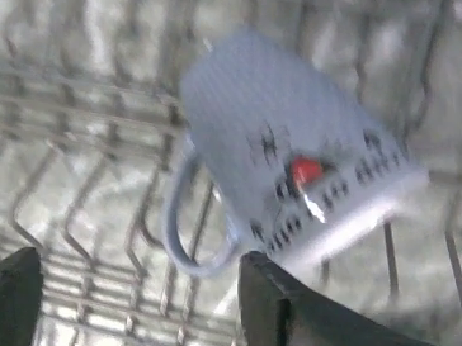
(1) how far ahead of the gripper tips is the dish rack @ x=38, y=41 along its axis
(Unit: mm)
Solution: 150 millimeters more.
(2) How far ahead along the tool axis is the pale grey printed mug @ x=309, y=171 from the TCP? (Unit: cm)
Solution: About 3.3 centimeters.
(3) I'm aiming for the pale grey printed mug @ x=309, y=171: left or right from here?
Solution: Right!
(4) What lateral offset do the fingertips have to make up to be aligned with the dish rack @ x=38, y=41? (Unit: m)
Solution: Roughly 0.061 meters to the left.
